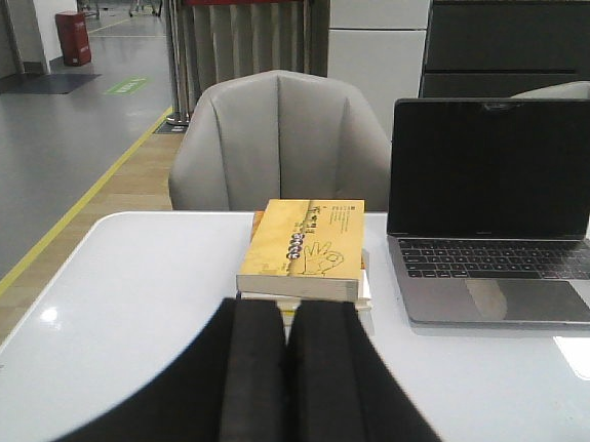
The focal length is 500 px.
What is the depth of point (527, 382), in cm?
52.4
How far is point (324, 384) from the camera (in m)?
0.08
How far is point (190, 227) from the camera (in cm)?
82.4
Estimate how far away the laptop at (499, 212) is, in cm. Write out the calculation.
True size ≈ 29.7 cm
Opposite edges: (388, 212), (589, 212)
Size in pixels = 589 − 388 = 201 px
Depth = focal length × true size ÷ size in pixels = 500 × 29.7 ÷ 201 = 73.9 cm
